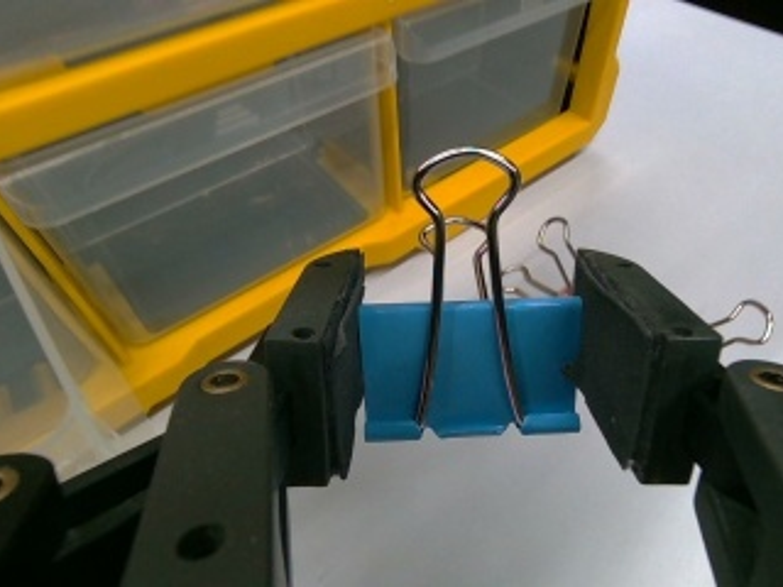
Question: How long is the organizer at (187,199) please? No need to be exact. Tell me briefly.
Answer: About 0.11 m, I think.

